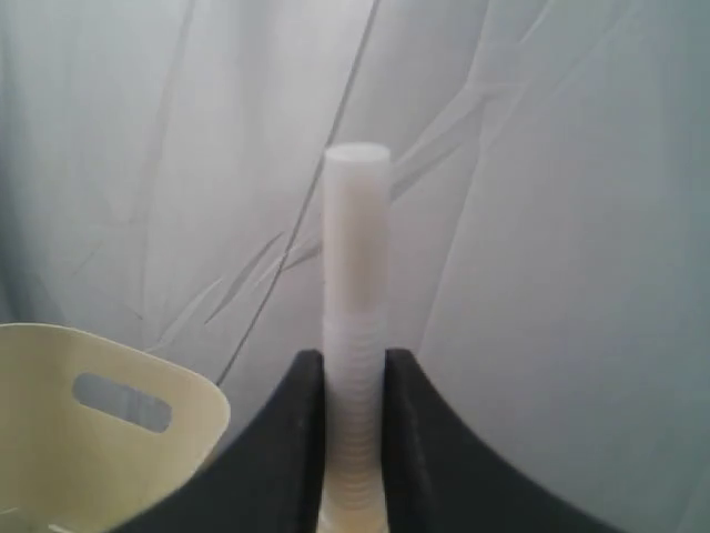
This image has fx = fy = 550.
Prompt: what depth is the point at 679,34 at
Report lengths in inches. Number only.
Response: 15.7

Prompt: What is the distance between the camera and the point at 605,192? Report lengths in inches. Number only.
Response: 16.9

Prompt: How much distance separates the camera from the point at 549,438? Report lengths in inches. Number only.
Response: 18.6

